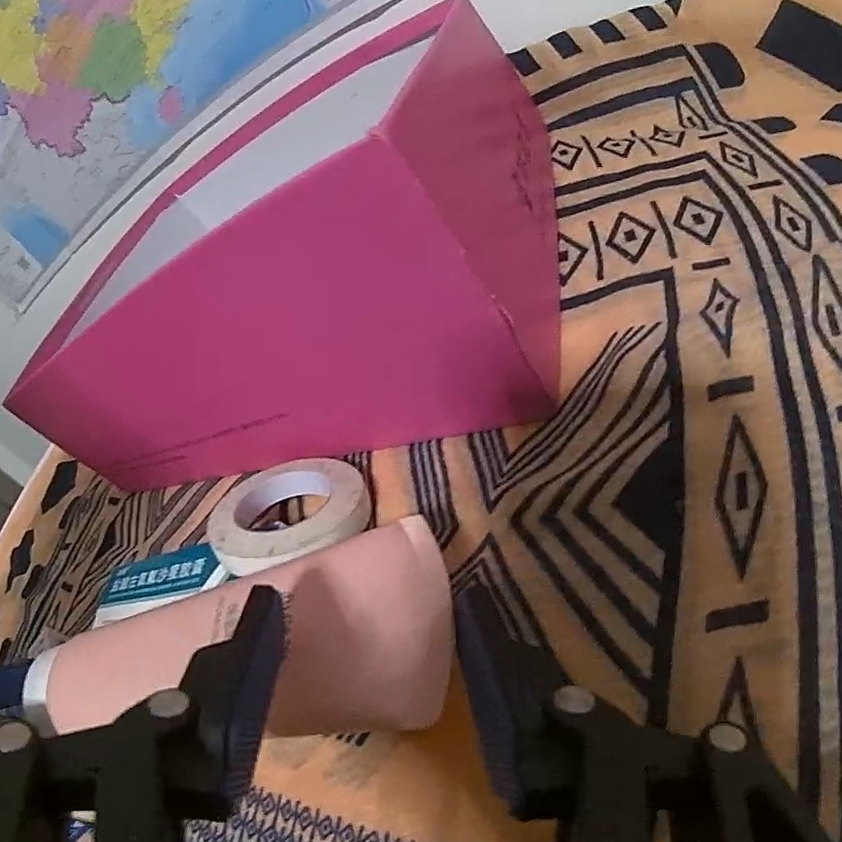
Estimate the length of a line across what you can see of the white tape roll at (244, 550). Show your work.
True span ≈ 5.8 cm
Edges: (209, 540), (365, 484)
Span in the image = sqrt((365 - 209)^2 + (540 - 484)^2) = 166 px
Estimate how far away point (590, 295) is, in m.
0.19
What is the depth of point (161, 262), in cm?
37.9
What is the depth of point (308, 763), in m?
0.14
